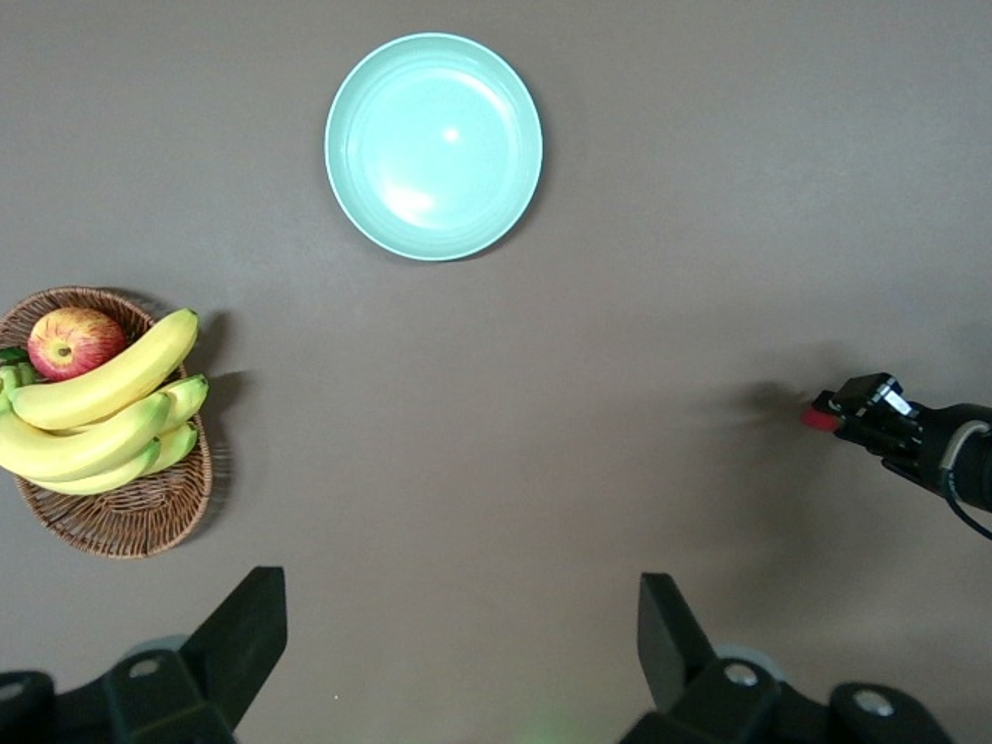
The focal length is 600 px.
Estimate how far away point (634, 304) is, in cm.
58.5
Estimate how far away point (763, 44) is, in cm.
54.1
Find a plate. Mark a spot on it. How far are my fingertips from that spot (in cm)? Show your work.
Where the fingertips would meet: at (463, 605), depth ≈ 16.4 cm
Plate: at (431, 140), depth ≈ 56.1 cm
Forward = object depth − fingertip depth = 56.1 − 16.4 = 39.7 cm
Right of the fingertips ≈ -5.4 cm
Down from the fingertips ≈ -28.5 cm
Distance = √(forward² + right² + down²) = √(39.7² + (-5.4)² + (-28.5)²) = 49.2 cm
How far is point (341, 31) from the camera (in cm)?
55.0
